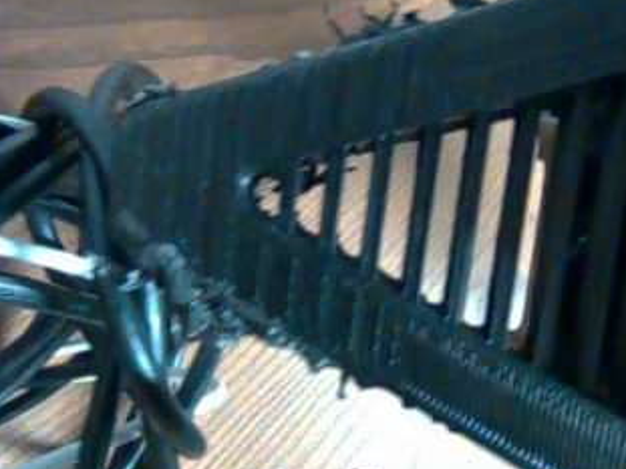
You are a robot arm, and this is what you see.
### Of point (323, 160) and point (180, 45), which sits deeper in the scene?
Point (180, 45)

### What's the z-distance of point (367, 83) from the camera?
6.5 centimetres

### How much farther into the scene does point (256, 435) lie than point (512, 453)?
18.7 centimetres

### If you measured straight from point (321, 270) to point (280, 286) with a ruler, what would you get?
0.5 centimetres

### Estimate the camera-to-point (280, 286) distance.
6.7 centimetres

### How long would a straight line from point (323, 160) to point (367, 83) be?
0.9 centimetres

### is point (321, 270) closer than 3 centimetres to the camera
No

